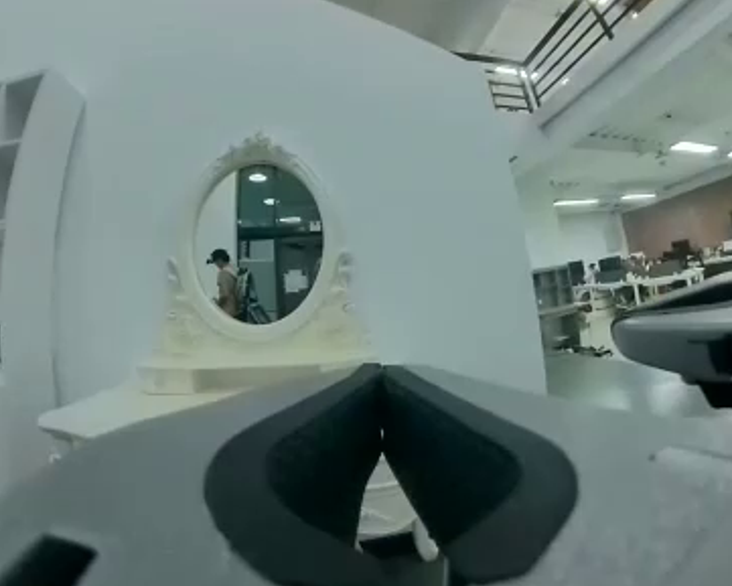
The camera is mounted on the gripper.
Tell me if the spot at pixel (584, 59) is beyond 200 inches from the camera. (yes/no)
no
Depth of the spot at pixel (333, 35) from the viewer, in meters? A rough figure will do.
about 1.06 meters
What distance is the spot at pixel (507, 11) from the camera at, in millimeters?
about 3329 millimeters
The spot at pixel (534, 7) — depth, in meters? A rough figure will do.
about 3.20 meters
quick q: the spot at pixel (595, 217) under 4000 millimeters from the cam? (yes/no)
no
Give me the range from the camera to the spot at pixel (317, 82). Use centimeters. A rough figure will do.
about 105 centimeters
